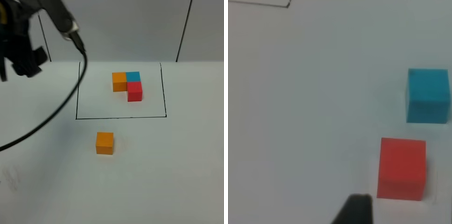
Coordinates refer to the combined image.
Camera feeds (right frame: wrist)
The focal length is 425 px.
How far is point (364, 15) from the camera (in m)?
0.535
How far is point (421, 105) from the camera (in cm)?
41.4
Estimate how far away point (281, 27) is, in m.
0.508
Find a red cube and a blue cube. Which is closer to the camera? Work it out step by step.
Red cube: pixel (401, 167), depth ≈ 36.2 cm
Blue cube: pixel (429, 94), depth ≈ 41.0 cm
Comparison: 36.2 < 41.0
Answer: red cube
